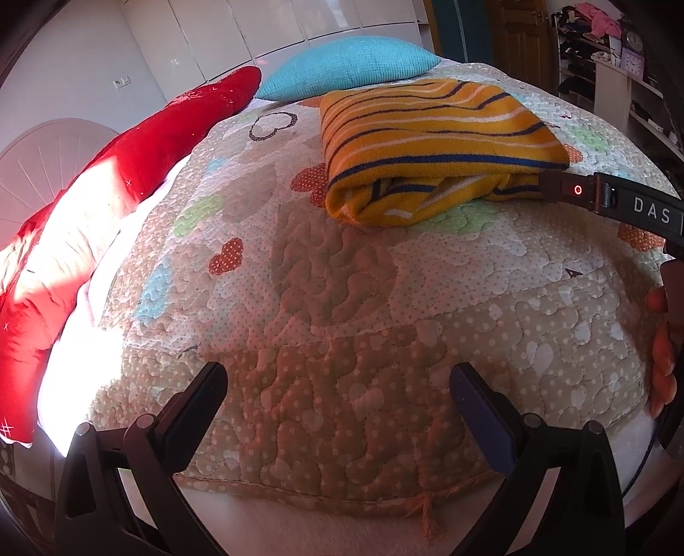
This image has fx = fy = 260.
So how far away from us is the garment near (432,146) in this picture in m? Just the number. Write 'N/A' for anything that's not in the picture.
0.149
